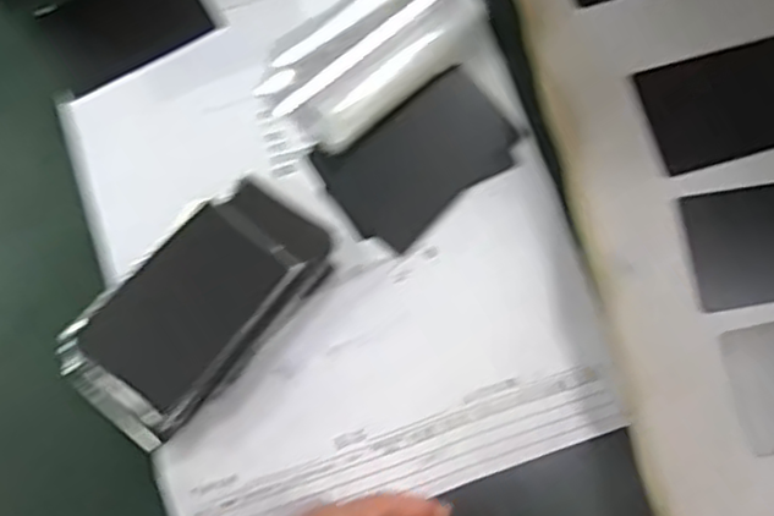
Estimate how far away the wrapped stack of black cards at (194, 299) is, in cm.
36.0
